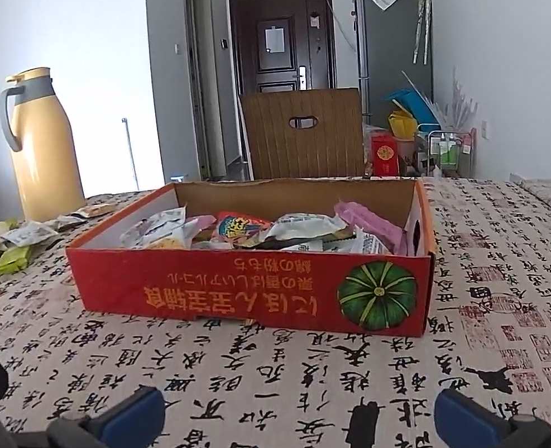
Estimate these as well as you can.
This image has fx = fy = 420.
**Question:** How far does the camera sit from point <476, 363>, in centimeters? Just the number.
**Answer:** 25.8

**Question:** How much distance separates the camera from the red cardboard box at <244, 293>, in centimeters? Just the number.
**Answer:** 32.0

**Question:** Which is the far one, point <115, 241> or the yellow thermos jug at <41, 142>?
**Answer:** yellow thermos jug at <41, 142>

**Question:** Does point <163, 390> sit beyond the 60cm mark from the camera? Answer yes or no.
**Answer:** no

**Question:** In terms of distance from the camera, does point <53, 230> exceed point <424, 63>? Answer yes or no.
**Answer:** no

**Question:** the depth at point <316, 72>, in centimeters? Just the number.
**Answer:** 463.8

**Question:** What's the distance from my viewpoint to point <33, 11>, in centimeters? Just the number.
**Answer:** 258.7

